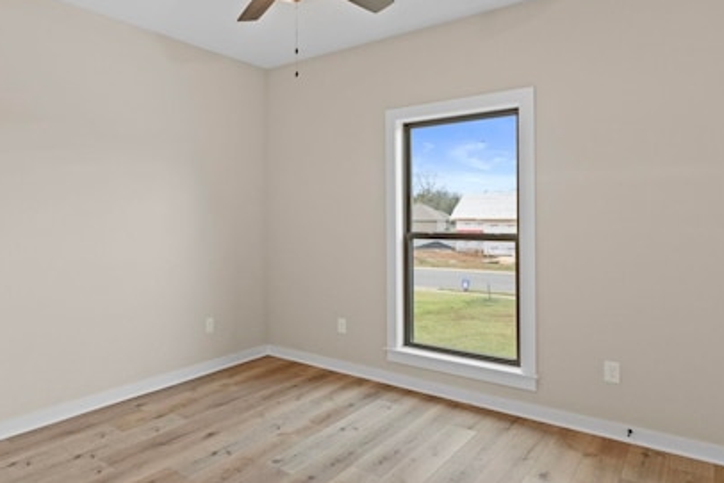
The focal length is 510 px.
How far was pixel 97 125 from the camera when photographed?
10.7ft

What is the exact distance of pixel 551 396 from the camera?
3554mm

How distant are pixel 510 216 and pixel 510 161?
1.30 feet

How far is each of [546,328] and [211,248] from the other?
2.61 meters

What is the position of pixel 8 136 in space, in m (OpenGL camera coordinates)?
(-2.16, 0.64, -2.78)

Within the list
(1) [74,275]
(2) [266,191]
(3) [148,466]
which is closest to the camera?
(3) [148,466]

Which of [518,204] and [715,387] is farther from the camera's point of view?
[518,204]

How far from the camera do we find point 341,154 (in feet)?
14.2

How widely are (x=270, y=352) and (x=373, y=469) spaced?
7.30 feet

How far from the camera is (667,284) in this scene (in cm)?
319

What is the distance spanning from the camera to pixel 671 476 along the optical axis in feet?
9.64

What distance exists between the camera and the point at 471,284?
4110mm

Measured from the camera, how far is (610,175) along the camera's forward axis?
130 inches

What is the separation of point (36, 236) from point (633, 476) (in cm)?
364

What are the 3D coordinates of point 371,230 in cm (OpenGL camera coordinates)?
(5, 9, -422)

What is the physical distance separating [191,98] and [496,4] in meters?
2.36

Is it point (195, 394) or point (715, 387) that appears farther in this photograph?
point (195, 394)

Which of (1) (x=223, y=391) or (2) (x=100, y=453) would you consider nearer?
(2) (x=100, y=453)

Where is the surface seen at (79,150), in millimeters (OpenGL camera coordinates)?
(-1922, 619, -3174)

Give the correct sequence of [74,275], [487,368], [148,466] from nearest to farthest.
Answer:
[148,466], [74,275], [487,368]

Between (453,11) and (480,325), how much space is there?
7.60 feet

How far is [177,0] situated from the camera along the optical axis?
3109mm

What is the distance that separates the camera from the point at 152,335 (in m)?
3.74
